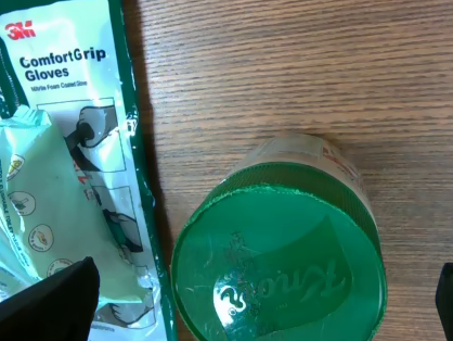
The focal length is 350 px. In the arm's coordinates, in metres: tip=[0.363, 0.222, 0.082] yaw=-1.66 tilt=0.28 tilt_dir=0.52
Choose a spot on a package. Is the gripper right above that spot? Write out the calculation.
Package: at (26, 47)
Spot straight below the gripper: (270, 268)
Error right in the image: about -0.139 m
Error up in the image: about 0.069 m
Image right, in the arm's axes = (cos(yaw), sin(yaw)) = (cos(-1.66), sin(-1.66)) = (-0.089, -0.996)
Image up, in the arm's axes = (-sin(yaw), cos(yaw)) = (0.996, -0.089)
Move = error right * image right + error up * image up = -0.139 * (-0.089, -0.996) + 0.069 * (0.996, -0.089) = (0.081, 0.132) m
Target = tip + move = (0.363, 0.222) + (0.081, 0.132) = (0.444, 0.354) m
Distance to move = sqrt(0.081^2 + 0.132^2) = 0.155 m
Lined up (within 0.02 m)? 0.155 >= 0.02, so no
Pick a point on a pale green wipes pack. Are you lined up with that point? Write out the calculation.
Pale green wipes pack: at (22, 199)
Spot straight below the gripper: (270, 268)
Error right in the image: about -0.123 m
Error up in the image: about -0.002 m
Image right, in the arm's axes = (cos(yaw), sin(yaw)) = (cos(-1.66), sin(-1.66)) = (-0.089, -0.996)
Image up, in the arm's axes = (-sin(yaw), cos(yaw)) = (0.996, -0.089)
Move = error right * image right + error up * image up = -0.123 * (-0.089, -0.996) + (-0.002) * (0.996, -0.089) = (0.009, 0.123) m
Target = tip + move = (0.363, 0.222) + (0.009, 0.123) = (0.372, 0.345) m
Distance to move = sqrt(0.009^2 + 0.123^2) = 0.123 m
Lined up (within 0.02 m)? 0.123 >= 0.02, so no
